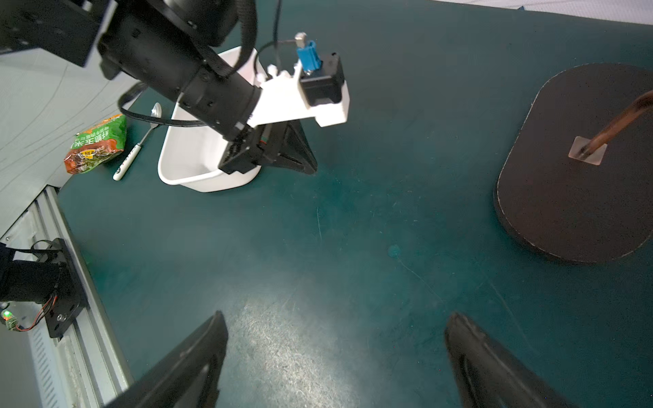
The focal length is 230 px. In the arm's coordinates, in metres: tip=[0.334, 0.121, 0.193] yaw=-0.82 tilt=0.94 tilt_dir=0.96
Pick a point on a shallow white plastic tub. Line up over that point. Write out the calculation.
Shallow white plastic tub: pixel (186, 156)
Going straight down, the gripper lands at: (377, 322)
Offset right in the picture ≈ -0.323 m
Offset up in the picture ≈ 0.251 m
Picture right, in the arm's axes = (cos(yaw), sin(yaw)) = (cos(-0.82), sin(-0.82)) = (0.682, -0.731)
Picture up, in the arm's axes = (-sin(yaw), cos(yaw)) = (0.731, 0.682)
Move = offset right · picture right + offset up · picture up = -0.323 · (0.682, -0.731) + 0.251 · (0.731, 0.682) = (-0.037, 0.407) m
New position = tip + move = (0.334, 0.121) + (-0.037, 0.407) = (0.297, 0.528) m
Length of the move = √((-0.037)² + 0.407²) = 0.409 m
Lined up already (within 0.02 m)? 0.409 ≥ 0.02, so no
